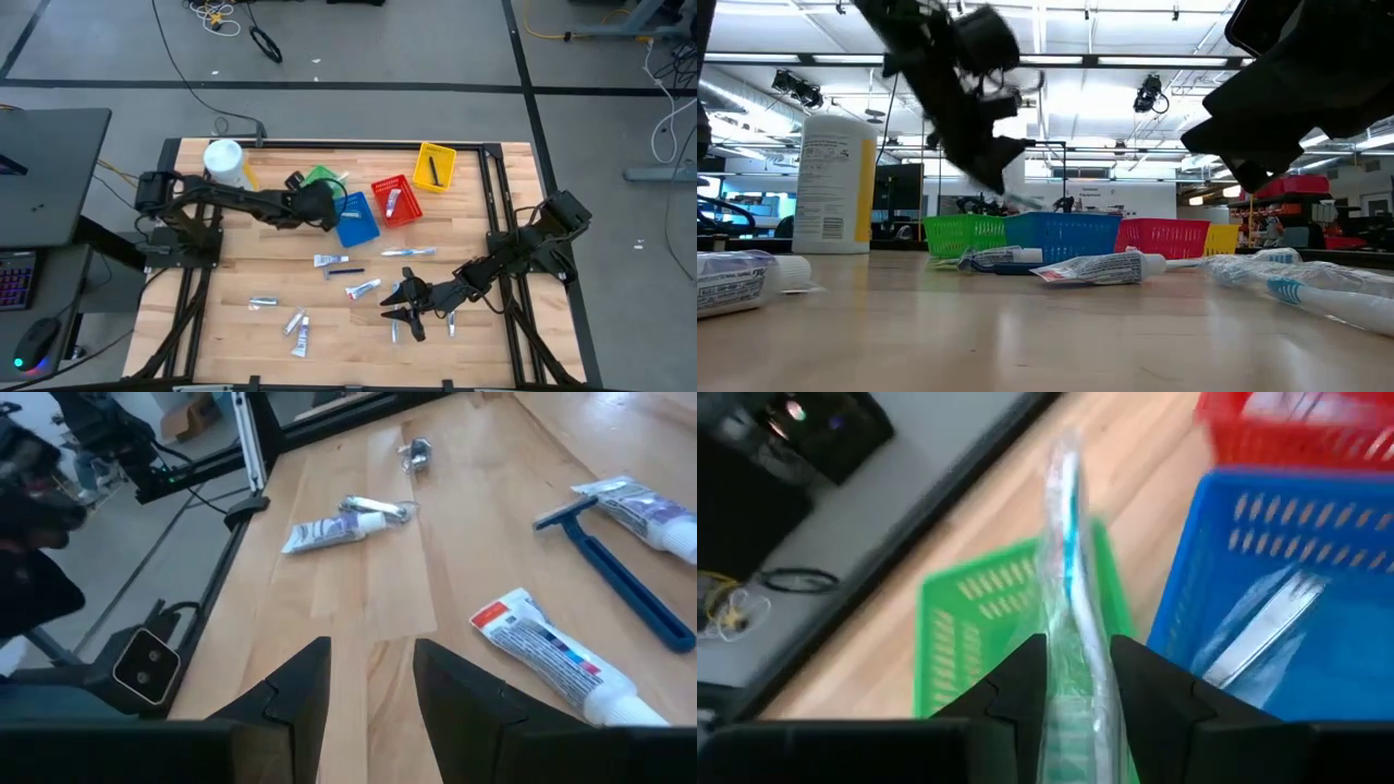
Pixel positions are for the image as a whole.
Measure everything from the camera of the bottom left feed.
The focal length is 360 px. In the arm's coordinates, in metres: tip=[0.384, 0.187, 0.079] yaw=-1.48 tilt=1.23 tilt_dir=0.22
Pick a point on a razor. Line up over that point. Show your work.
Razor: at (616, 571)
Going straight down, the gripper lands at: (436, 765)
Offset right in the image ≈ 0.120 m
Offset up in the image ≈ 0.085 m
Image right, in the arm's axes = (cos(yaw), sin(yaw)) = (cos(-1.48), sin(-1.48)) = (0.091, -0.996)
Image up, in the arm's axes = (-sin(yaw), cos(yaw)) = (0.996, 0.091)
Move = offset right * image right + offset up * image up = 0.120 * (0.091, -0.996) + 0.085 * (0.996, 0.091) = (0.096, -0.112) m
Goal = tip + move = (0.384, 0.187) + (0.096, -0.112) = (0.480, 0.075) m
Distance to move = sqrt(0.096^2 + (-0.112)^2) = 0.148 m
Lined up already (within 0.02 m)? 0.148 >= 0.02, so no
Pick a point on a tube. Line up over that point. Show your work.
Tube: at (556, 653)
Going straight down, the gripper lands at: (436, 765)
Offset right in the image ≈ 0.066 m
Offset up in the image ≈ 0.033 m
Image right, in the arm's axes = (cos(yaw), sin(yaw)) = (cos(-1.48), sin(-1.48)) = (0.091, -0.996)
Image up, in the arm's axes = (-sin(yaw), cos(yaw)) = (0.996, 0.091)
Move = offset right * image right + offset up * image up = 0.066 * (0.091, -0.996) + 0.033 * (0.996, 0.091) = (0.039, -0.063) m
Goal = tip + move = (0.384, 0.187) + (0.039, -0.063) = (0.423, 0.124) m
Distance to move = sqrt(0.039^2 + (-0.063)^2) = 0.074 m
Lined up already (within 0.02 m)? 0.074 >= 0.02, so no
